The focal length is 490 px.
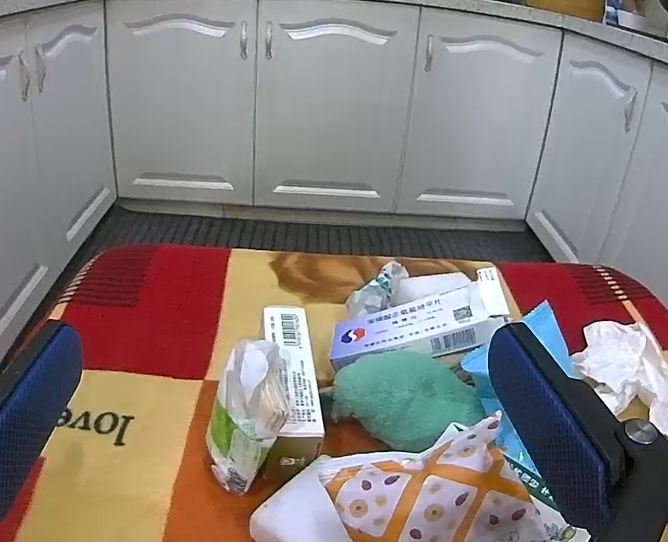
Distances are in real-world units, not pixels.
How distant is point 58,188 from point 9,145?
256mm

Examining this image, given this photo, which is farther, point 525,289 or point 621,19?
point 621,19

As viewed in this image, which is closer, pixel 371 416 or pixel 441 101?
pixel 371 416

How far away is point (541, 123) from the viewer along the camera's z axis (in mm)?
1400

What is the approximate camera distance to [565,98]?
1276 millimetres

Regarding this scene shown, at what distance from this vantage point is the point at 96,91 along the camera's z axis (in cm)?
118.1

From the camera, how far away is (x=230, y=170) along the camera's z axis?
57.15 inches

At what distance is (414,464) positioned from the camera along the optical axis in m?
0.20

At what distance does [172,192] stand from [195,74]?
0.39m

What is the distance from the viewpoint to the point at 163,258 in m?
0.44

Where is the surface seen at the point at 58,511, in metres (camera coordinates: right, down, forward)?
(-0.148, 0.143, 0.219)

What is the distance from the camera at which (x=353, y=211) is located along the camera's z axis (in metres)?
1.55

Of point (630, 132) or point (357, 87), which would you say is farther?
point (357, 87)

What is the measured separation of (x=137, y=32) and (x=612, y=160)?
4.407 ft

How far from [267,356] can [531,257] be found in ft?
4.62

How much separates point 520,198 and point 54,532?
160.3 centimetres

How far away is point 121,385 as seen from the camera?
0.31 meters

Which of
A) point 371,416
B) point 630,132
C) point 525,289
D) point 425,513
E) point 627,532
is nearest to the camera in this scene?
point 627,532

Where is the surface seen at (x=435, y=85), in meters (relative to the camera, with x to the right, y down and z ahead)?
(0.305, -0.530, 1.325)

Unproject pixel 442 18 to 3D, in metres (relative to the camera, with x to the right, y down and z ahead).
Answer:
(0.322, -0.696, 1.214)

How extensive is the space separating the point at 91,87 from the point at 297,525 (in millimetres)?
1303

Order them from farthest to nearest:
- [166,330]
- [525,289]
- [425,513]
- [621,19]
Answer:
[621,19], [525,289], [166,330], [425,513]

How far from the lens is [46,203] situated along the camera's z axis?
3.239 feet
